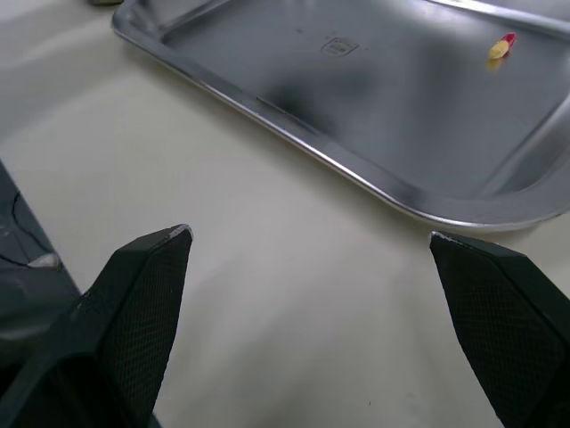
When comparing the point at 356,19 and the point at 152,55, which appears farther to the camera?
the point at 356,19

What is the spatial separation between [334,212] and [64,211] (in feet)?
0.47

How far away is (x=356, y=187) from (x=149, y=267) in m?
0.12

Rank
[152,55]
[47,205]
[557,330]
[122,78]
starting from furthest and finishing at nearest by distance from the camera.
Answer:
[122,78] → [152,55] → [47,205] → [557,330]

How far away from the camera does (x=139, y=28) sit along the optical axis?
0.25 meters

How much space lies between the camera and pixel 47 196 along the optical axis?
0.633 feet

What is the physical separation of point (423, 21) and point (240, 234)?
202 millimetres

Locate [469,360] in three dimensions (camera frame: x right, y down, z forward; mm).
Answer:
(43, 34, 82)

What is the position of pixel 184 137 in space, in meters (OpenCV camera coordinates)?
(-0.060, -0.046, 0.206)

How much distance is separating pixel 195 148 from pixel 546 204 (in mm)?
167

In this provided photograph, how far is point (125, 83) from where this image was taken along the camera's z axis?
9.82 inches

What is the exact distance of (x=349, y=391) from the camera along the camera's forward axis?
115mm

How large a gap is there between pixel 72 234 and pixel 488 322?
183mm

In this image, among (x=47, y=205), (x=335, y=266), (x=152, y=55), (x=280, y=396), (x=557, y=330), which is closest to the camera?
(x=557, y=330)

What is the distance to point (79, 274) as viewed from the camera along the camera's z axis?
6.31 inches

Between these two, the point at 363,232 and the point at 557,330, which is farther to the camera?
the point at 363,232

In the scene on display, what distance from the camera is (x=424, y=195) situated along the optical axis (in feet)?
0.42

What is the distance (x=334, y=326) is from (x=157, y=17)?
268 millimetres

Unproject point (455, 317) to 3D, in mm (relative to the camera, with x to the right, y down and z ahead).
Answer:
(43, 26, 88)

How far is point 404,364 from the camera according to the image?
11.5 centimetres

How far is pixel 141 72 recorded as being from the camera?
255mm

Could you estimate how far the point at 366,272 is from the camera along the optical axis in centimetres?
14.1
